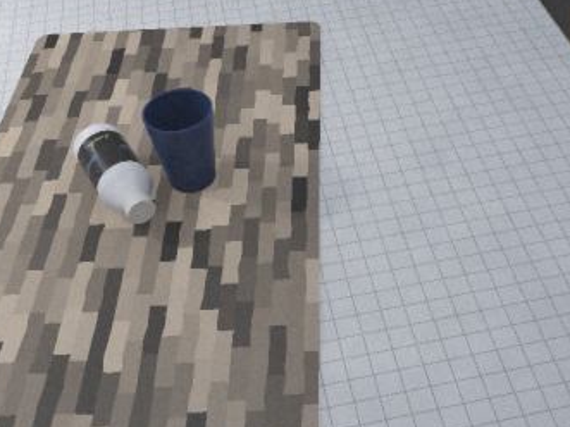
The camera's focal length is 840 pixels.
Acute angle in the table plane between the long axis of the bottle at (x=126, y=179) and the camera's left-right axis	60°
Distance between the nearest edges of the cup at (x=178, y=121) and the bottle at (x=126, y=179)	1.7 cm
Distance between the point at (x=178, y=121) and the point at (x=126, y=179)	9.6 cm
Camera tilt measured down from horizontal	45°
